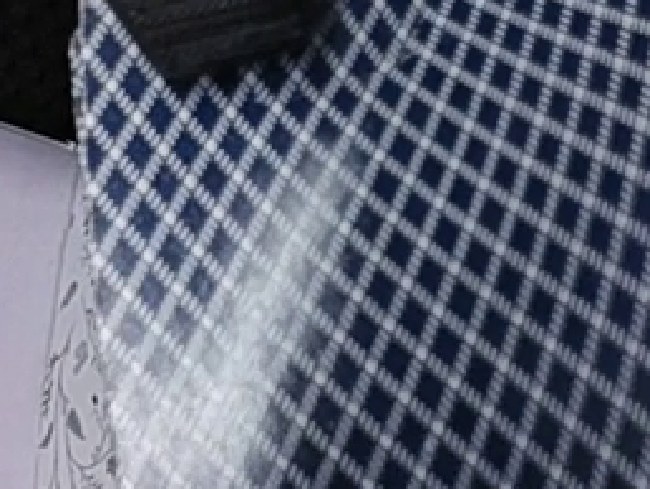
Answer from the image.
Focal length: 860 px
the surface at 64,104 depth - 586 mm
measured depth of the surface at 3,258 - 622 mm
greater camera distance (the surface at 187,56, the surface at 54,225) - the surface at 54,225
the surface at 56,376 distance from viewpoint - 622 mm
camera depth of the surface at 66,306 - 630 mm
